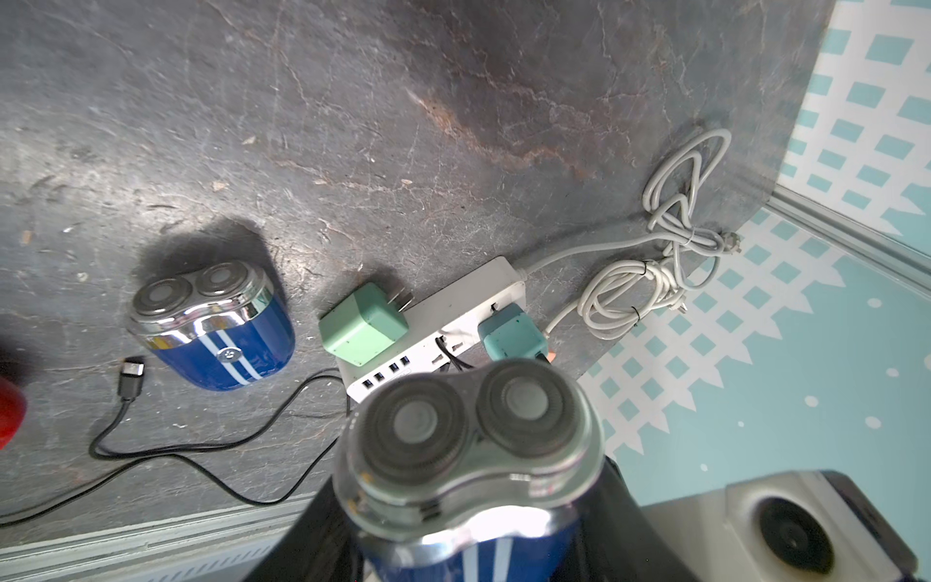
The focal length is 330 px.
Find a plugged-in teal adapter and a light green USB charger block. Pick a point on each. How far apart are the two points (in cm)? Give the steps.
Plugged-in teal adapter: at (512, 338), depth ≈ 25.5 cm
Light green USB charger block: at (363, 324), depth ≈ 20.7 cm
Gap in the image plane ≈ 10.2 cm
Depth gap = 25.5 - 20.7 = 4.8 cm
Straight-line distance = √(gap in the image plane² + depth gap²) = √(10.2² + 4.8²) = 11.3 cm
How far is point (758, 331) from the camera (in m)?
0.577
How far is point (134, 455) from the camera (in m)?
0.210
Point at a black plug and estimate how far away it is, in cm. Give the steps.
Position in the image: (134, 366)
Edge pixels: (127, 400), (134, 357)
Size in pixels = √((134 - 127)² + (400 - 357)²) = 44 px
True size ≈ 2.4 cm
Depth = focal length · true size / size in pixels = 330 · 2.4 / 44 = 18.0 cm
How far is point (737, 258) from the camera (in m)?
0.628
